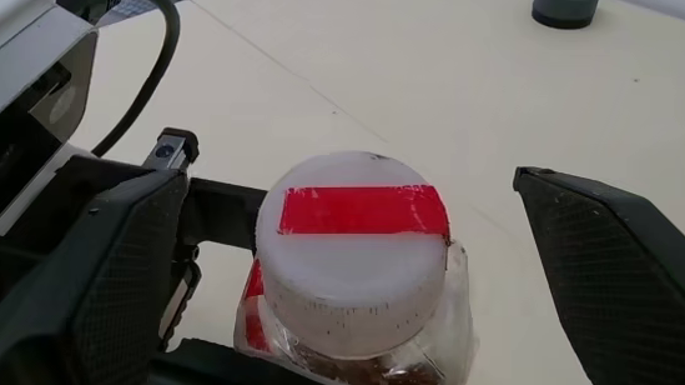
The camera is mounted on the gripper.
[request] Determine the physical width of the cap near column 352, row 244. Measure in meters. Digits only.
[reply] 0.037
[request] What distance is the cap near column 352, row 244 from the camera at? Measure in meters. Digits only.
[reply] 0.096
